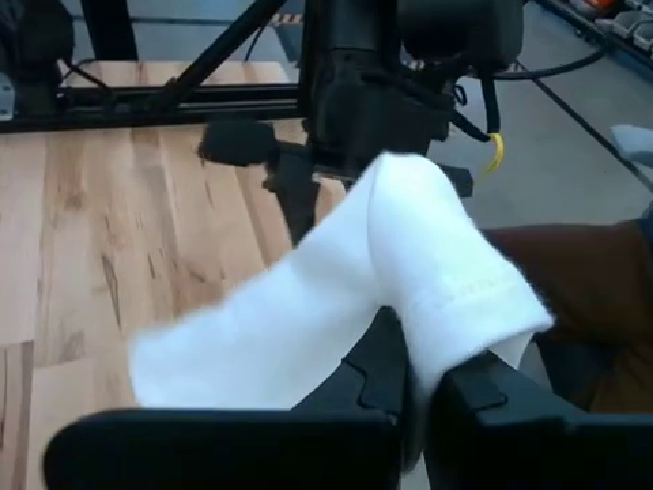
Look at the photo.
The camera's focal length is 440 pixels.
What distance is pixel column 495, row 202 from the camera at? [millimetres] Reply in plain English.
About 1706 millimetres.
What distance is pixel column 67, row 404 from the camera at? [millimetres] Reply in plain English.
About 391 millimetres.
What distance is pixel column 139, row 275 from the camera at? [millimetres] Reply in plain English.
About 487 millimetres.
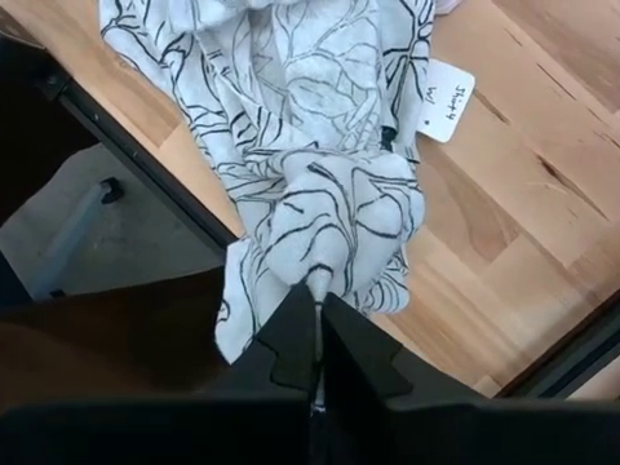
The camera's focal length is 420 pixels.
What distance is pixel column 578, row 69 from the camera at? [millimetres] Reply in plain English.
About 280 millimetres.
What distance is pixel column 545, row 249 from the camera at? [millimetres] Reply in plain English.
About 293 millimetres.
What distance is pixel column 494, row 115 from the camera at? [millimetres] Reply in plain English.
About 286 millimetres.
